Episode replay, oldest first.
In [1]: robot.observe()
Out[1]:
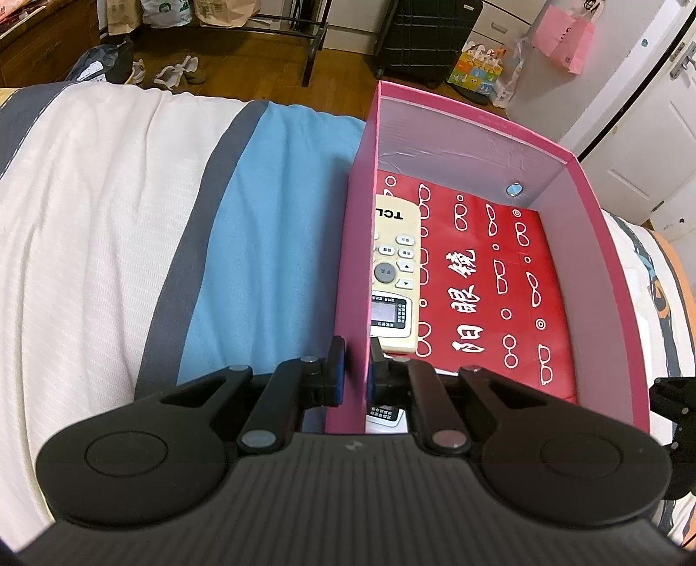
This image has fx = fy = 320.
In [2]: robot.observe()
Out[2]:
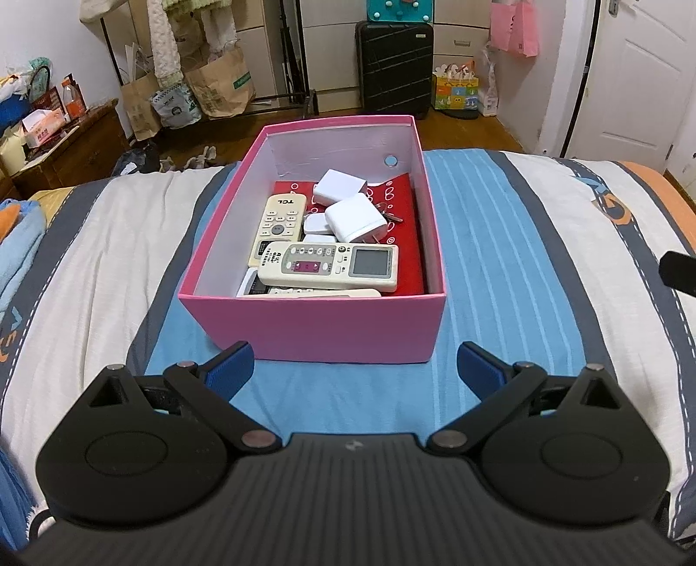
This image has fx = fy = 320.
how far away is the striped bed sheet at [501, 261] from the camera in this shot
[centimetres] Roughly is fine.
35 cm
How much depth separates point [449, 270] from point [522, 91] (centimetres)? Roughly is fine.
91 cm
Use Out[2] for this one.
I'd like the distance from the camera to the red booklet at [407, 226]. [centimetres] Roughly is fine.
37 cm
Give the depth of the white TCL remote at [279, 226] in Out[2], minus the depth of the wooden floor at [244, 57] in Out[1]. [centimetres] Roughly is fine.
-72 cm
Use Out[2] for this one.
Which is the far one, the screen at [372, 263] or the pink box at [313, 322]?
The screen
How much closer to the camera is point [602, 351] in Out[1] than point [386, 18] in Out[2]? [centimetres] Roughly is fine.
95 cm
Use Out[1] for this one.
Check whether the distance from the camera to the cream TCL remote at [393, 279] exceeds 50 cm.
No
